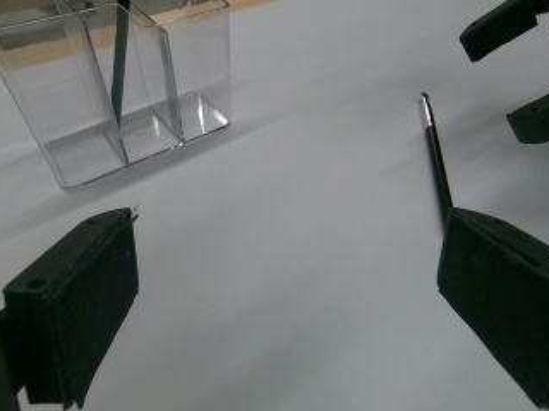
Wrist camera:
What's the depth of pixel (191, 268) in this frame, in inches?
7.7 in
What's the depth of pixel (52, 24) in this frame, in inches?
6.5 in
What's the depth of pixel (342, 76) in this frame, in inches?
13.2 in
